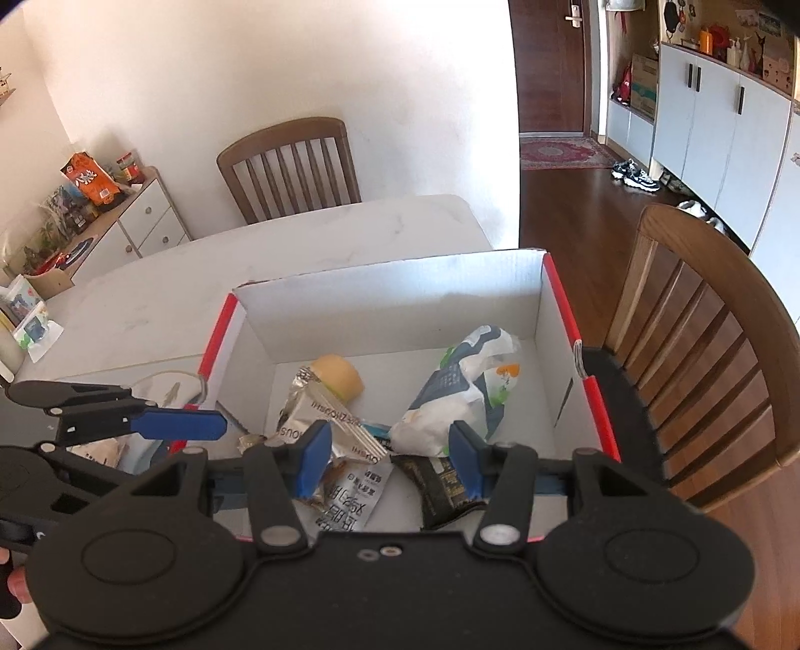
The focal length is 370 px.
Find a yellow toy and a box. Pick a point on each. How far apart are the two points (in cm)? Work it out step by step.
Yellow toy: pixel (343, 382), depth ≈ 31.2 cm
Box: pixel (575, 367), depth ≈ 21.8 cm
Gap across the image ≈ 15.9 cm
Depth gap = 31.2 - 21.8 = 9.4 cm
Total distance = sqrt(gap across the image^2 + depth gap^2) = sqrt(15.9^2 + 9.4^2) = 18.5 cm
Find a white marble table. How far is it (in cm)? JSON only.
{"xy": [299, 249], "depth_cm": 53.2}
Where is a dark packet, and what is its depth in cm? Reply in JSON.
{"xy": [444, 485], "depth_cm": 24.9}
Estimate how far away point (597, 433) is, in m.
0.183
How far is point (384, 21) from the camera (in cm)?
77.5
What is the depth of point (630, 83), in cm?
161.2
